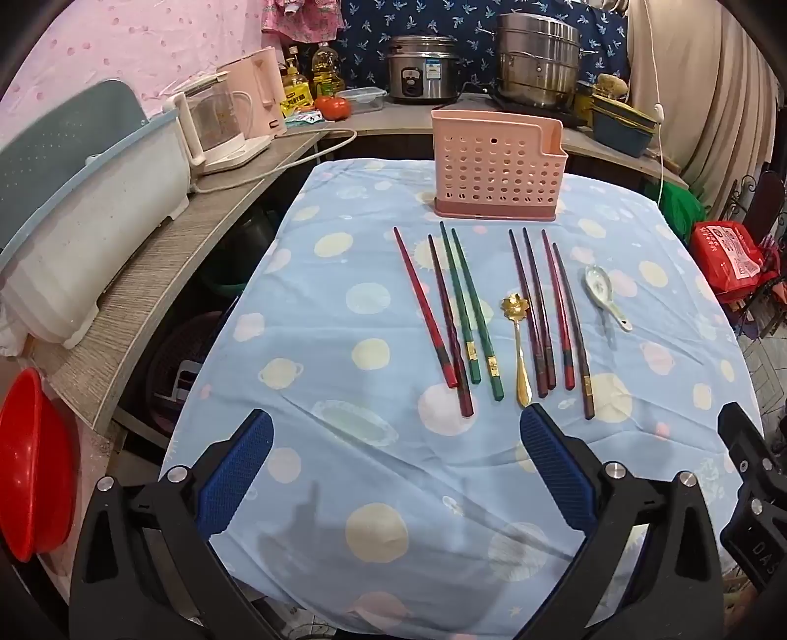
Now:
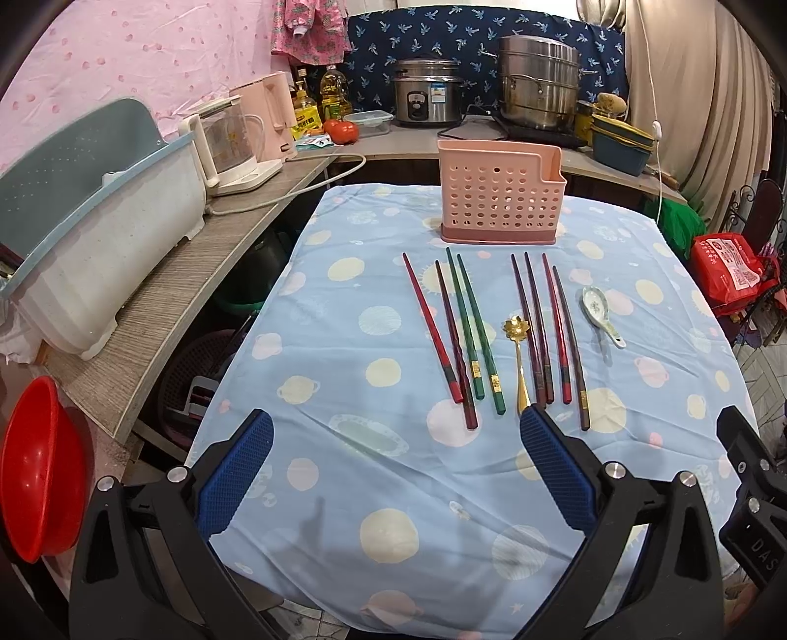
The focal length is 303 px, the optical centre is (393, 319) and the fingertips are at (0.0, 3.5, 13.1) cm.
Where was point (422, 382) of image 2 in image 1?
[414, 364]
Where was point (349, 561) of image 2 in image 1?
[335, 560]
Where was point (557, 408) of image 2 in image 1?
[559, 394]
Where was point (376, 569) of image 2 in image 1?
[364, 569]
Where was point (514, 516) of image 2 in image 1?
[512, 513]
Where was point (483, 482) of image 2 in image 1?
[479, 475]
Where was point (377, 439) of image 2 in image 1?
[364, 427]
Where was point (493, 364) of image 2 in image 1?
[490, 345]
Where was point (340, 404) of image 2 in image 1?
[324, 389]
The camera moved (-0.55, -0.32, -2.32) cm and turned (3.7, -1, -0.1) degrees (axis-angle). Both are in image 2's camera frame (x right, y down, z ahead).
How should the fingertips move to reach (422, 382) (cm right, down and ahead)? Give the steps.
Match in image 1: (414, 364)
Lens distortion: small
Without the rotation = (414, 364) rotated by (-3.7, 1, 0.1) degrees = (420, 384)
Parallax in x = 420 - 422 = -2 px, too small to triangulate
Depth by eye ≈ 28.5 cm
Right of the camera ≈ 2.8 cm
Down from the camera ≈ 6.1 cm
Offset = (right, down, depth) - fingertips = (2.8, 6.1, 28.5) - (0.0, 3.5, 13.1) = (2.8, 2.6, 15.4) cm
Between the fingers? no
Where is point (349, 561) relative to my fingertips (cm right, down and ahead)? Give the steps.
Match in image 1: (335, 560)
Lens distortion: significant, but it mostly cancels in the depth
Without the rotation = (335, 560) rotated by (-3.7, 1, 0.1) degrees = (337, 593)
Parallax in y = 593 - 561 = 32 px
Pixels from centre = 593 - 319 = 274 px
Depth = (focal length × move down - pixels from centre × move ahead) / parallax = (303 × (-0.32) - 274 × (-2.32)) / 32 = (-96.96 - (-635.68)) / 32 = 538.72 / 32 = 16.8 cm
Right of the camera ≈ -3.2 cm
Down from the camera ≈ 17.8 cm
Offset = (right, down, depth) - fingertips = (-3.2, 17.8, 16.8) - (0.0, 3.5, 13.1) = (-3.2, 14.3, 3.7) cm
Between the fingers? no
